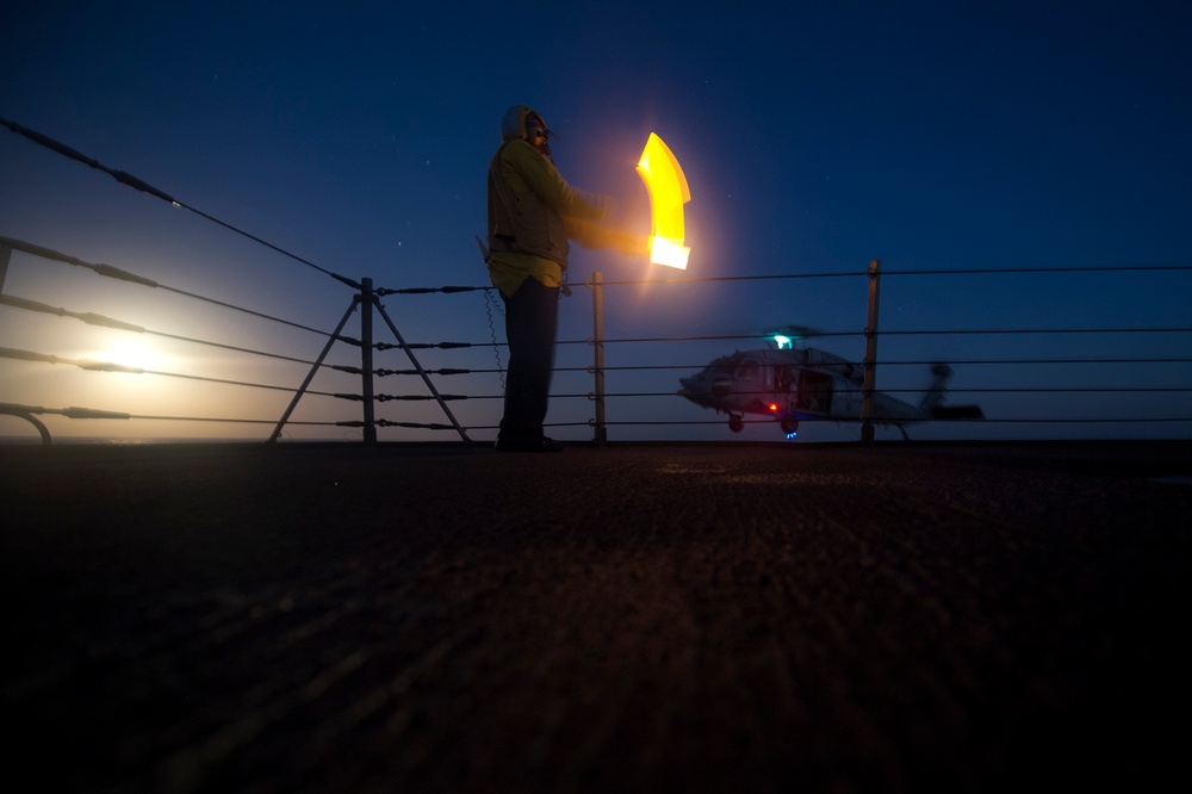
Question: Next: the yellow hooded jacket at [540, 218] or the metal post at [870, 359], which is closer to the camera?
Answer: The yellow hooded jacket

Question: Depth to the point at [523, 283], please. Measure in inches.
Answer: ~137.3 inches

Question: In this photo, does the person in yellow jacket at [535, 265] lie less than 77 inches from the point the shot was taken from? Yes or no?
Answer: No

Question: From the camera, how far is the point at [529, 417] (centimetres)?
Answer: ~350.3 centimetres

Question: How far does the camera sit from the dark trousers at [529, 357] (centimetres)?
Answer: ~352.4 centimetres

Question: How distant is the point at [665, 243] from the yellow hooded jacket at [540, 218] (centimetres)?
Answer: ~65.7 centimetres

